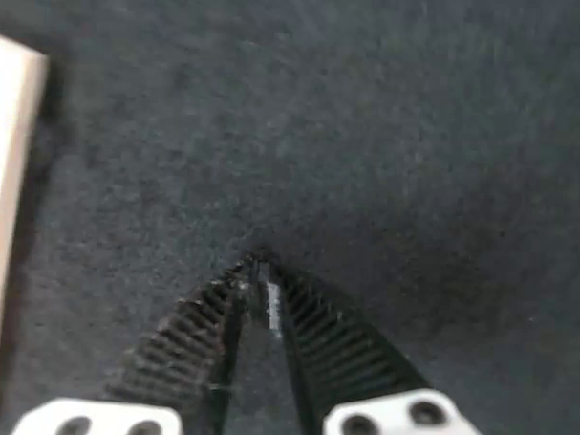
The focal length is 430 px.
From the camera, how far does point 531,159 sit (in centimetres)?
11.6

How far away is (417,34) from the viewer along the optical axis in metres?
0.10

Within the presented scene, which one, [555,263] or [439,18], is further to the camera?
[555,263]

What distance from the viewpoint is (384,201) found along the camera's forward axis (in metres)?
0.12

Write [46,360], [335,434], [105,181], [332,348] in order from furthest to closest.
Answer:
[46,360], [105,181], [332,348], [335,434]

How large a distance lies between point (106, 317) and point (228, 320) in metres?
0.05

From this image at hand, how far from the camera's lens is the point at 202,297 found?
0.360 feet

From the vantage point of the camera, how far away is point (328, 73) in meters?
0.11

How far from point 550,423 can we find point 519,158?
3.89 inches

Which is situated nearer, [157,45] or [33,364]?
[157,45]

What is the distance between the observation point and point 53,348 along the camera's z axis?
13.7 centimetres

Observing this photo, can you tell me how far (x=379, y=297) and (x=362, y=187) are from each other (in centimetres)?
3.6

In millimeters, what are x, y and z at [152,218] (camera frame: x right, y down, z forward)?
(-38, 0, 121)

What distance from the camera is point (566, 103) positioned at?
11.1 cm

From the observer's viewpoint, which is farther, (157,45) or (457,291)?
(457,291)

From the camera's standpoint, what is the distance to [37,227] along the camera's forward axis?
12.1 centimetres

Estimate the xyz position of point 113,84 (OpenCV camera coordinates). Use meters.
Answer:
(-0.044, -0.033, 0.107)

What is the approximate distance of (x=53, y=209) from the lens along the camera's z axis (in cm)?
11.9

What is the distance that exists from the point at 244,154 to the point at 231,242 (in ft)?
0.09

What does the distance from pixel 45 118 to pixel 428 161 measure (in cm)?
10.0

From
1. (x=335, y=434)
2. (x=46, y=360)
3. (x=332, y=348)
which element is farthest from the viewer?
(x=46, y=360)

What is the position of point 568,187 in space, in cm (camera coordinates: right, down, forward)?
(7.6, -0.8, 11.9)

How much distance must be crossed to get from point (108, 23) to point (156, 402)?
85mm
